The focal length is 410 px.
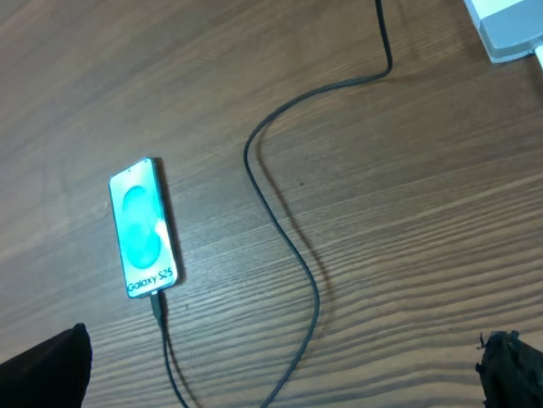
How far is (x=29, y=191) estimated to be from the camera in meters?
0.557

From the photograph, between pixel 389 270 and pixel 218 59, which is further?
pixel 218 59

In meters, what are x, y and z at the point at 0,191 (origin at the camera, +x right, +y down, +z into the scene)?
(-0.383, -0.018, 0.586)

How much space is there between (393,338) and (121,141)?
0.375 m

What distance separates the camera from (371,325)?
330 millimetres

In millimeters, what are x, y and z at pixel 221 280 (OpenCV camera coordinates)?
(-48, 75, 400)

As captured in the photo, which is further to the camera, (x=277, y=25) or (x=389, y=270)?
(x=277, y=25)

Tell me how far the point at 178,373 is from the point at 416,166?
0.299 m

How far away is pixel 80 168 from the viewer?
20.41 inches

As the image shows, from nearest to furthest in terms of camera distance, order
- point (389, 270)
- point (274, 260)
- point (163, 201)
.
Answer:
point (389, 270) < point (274, 260) < point (163, 201)

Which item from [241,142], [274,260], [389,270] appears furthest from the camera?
[241,142]

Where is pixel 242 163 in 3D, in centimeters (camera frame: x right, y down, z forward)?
(-2.8, -4.0, 41.2)

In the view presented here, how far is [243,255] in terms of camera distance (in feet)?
1.291

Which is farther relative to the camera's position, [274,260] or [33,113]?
[33,113]

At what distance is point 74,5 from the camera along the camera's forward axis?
1.913 ft

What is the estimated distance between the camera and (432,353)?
307 mm

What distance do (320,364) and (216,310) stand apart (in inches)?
4.47

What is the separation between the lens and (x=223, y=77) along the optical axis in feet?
1.447

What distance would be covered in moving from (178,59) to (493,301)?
40.6 cm

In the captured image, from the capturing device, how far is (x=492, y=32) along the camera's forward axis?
30.3cm

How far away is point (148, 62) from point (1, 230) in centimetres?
31.2

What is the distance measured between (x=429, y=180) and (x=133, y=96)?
1.179 feet

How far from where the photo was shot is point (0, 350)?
0.526 metres
